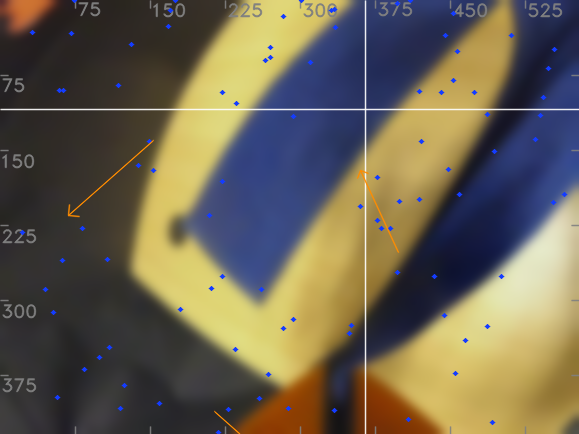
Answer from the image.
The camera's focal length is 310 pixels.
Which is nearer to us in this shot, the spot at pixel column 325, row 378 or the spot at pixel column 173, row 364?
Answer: The spot at pixel column 325, row 378.
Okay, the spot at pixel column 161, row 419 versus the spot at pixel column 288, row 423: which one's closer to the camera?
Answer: The spot at pixel column 288, row 423.
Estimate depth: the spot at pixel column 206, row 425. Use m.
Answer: Approximately 0.529m.
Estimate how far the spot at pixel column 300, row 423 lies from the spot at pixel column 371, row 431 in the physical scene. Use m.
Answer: Approximately 0.023m.
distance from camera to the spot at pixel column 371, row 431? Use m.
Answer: Approximately 0.069m.
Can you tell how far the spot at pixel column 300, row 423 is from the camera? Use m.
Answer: Approximately 0.076m.
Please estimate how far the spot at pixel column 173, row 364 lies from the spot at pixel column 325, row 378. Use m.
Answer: Approximately 0.696m.
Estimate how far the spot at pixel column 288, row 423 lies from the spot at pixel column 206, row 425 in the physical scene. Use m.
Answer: Approximately 0.682m.
